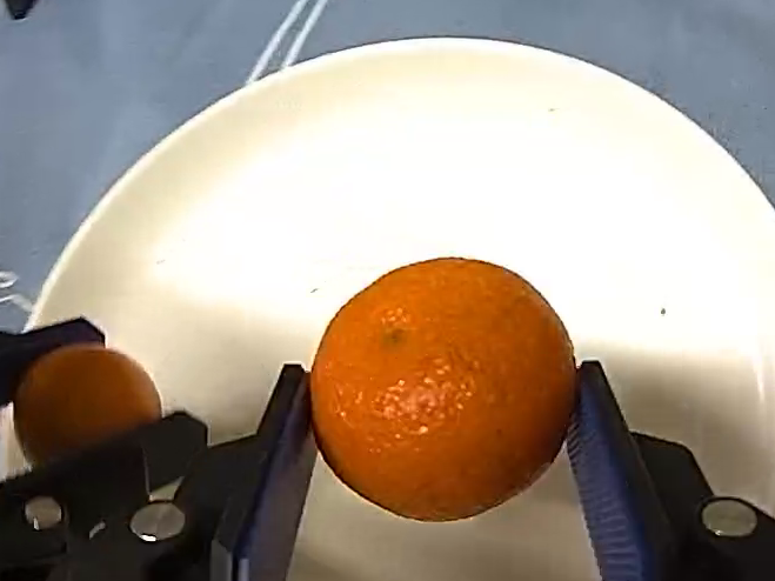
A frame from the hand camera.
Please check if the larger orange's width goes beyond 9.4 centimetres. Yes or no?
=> no
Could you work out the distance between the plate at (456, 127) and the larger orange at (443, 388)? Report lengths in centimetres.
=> 15.7 centimetres
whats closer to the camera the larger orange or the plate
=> the larger orange
